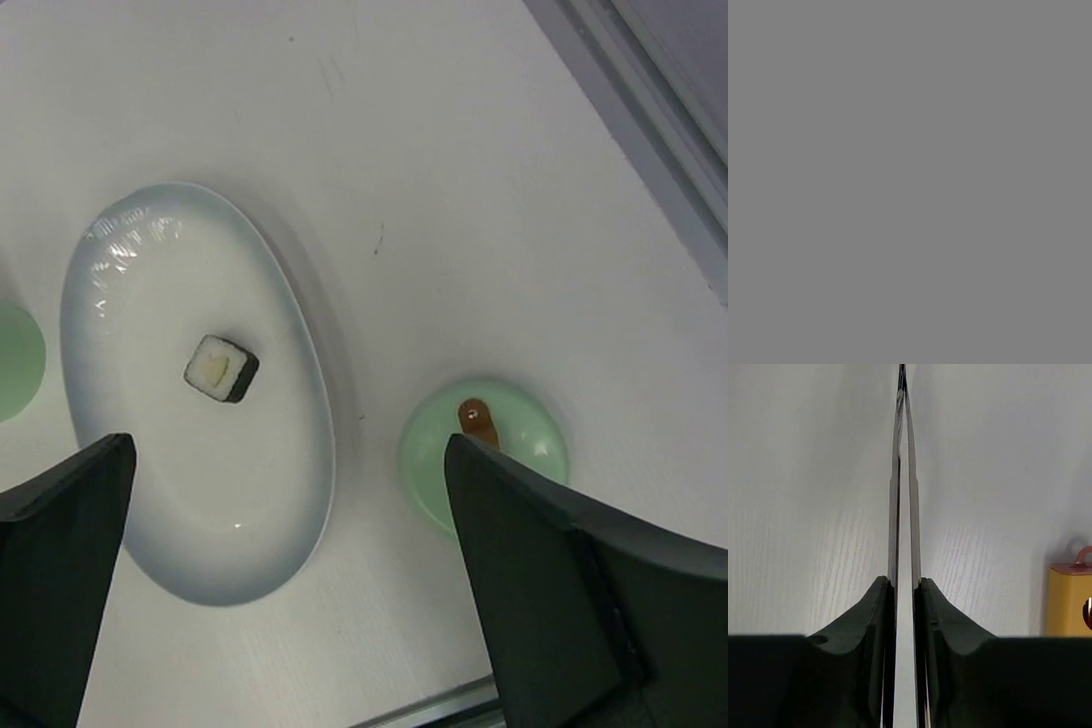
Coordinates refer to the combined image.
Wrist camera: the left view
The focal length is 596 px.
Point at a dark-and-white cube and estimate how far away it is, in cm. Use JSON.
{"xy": [220, 369], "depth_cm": 42.5}
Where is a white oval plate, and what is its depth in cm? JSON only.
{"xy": [197, 517], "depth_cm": 43.9}
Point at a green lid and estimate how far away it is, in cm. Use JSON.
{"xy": [534, 439], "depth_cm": 36.9}
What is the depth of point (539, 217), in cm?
40.6
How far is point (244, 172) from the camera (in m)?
0.471
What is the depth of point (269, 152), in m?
0.467
